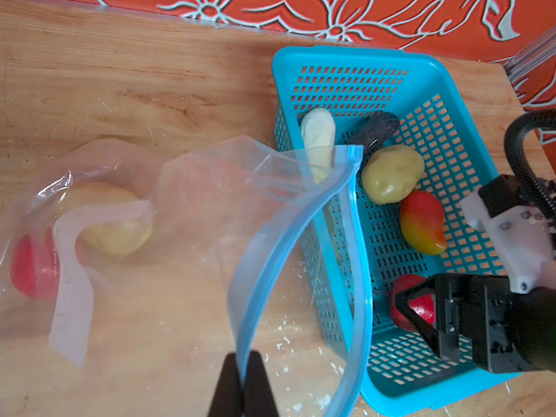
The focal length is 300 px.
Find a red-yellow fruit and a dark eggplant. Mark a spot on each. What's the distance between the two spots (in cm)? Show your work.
Red-yellow fruit: pixel (422, 223), depth: about 39.2 cm
Dark eggplant: pixel (378, 127), depth: about 43.5 cm
Difference in the image plane: about 13.0 cm
Depth difference = 43.5 - 39.2 = 4.3 cm
Total distance = sqrt(difference in the image plane^2 + depth difference^2) = sqrt(13.0^2 + 4.3^2) = 13.7 cm
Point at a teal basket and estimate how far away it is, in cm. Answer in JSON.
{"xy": [353, 59], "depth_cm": 37.7}
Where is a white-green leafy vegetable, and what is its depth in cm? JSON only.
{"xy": [318, 132], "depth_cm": 39.3}
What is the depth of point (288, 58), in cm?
34.6
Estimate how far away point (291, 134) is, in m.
0.310
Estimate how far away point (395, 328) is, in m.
0.373
